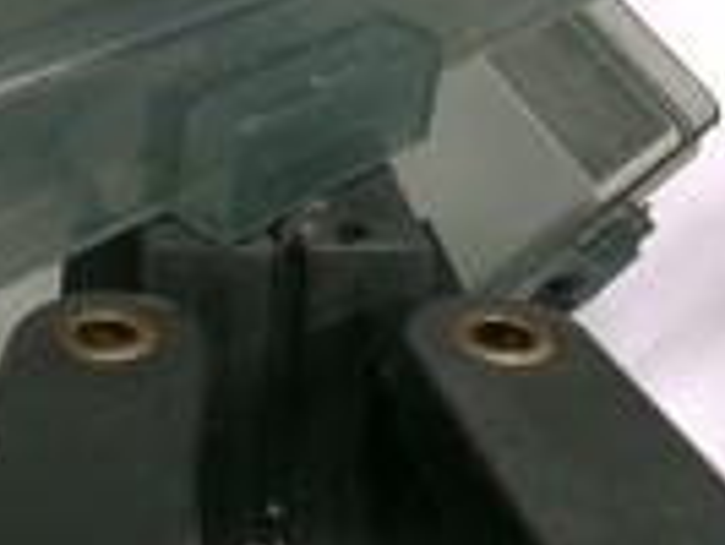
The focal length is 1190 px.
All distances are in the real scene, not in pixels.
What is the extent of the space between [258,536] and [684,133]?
15.2 centimetres

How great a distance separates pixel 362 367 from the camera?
0.289ft

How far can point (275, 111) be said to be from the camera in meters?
0.086

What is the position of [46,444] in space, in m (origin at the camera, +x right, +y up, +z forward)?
(-0.018, -0.010, 0.065)

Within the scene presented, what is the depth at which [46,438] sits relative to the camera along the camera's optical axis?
0.066 meters

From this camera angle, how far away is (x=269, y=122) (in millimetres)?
86

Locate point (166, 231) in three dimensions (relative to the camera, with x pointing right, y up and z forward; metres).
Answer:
(-0.015, 0.003, 0.086)

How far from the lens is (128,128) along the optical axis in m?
0.076

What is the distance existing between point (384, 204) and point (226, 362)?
18 mm

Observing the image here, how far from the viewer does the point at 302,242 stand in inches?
3.45

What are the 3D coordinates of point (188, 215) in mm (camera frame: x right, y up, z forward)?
(-13, 4, 85)

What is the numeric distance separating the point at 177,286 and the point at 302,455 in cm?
1.6

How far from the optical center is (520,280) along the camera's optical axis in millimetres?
194

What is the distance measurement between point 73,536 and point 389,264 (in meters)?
0.036

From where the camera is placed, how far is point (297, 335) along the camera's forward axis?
0.290 ft

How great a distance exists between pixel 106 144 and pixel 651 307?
19.6cm

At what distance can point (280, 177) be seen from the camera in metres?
0.090

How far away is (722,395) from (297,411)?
18.2 centimetres
